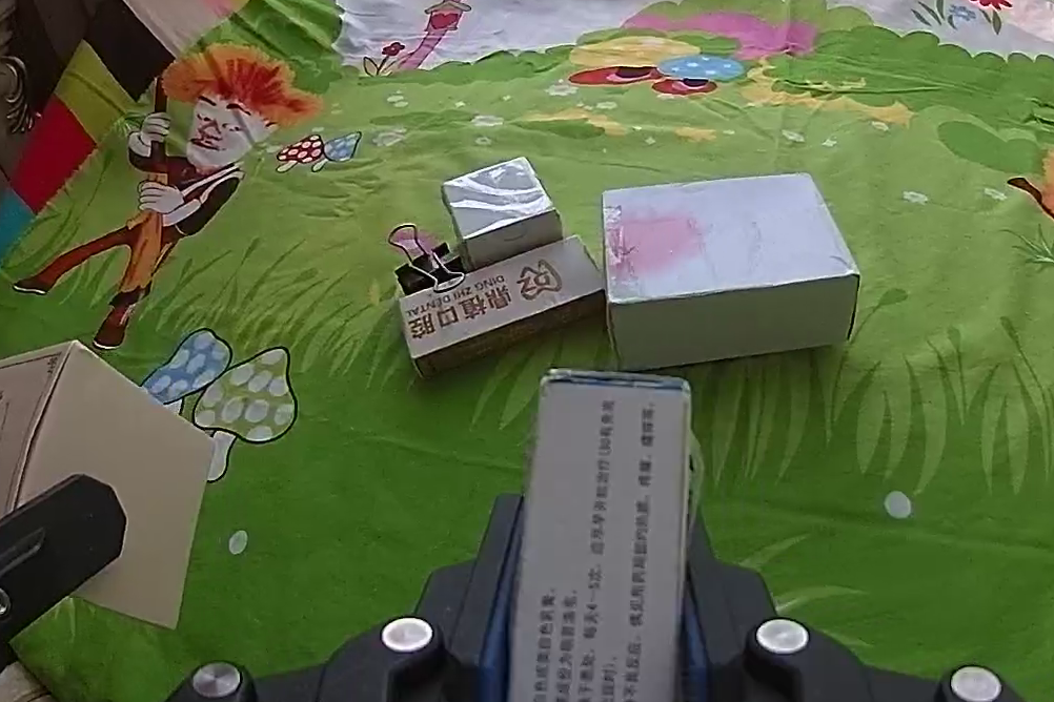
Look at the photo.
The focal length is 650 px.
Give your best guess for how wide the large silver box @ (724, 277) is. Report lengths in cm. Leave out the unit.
8.7

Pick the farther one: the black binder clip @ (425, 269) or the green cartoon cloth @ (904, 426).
black binder clip

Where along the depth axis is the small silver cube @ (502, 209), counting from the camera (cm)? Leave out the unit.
25.7

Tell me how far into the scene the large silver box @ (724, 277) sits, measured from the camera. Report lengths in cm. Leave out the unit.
21.6

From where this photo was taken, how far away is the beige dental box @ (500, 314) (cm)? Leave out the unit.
24.3

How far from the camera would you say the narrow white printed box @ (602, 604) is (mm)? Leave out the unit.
84

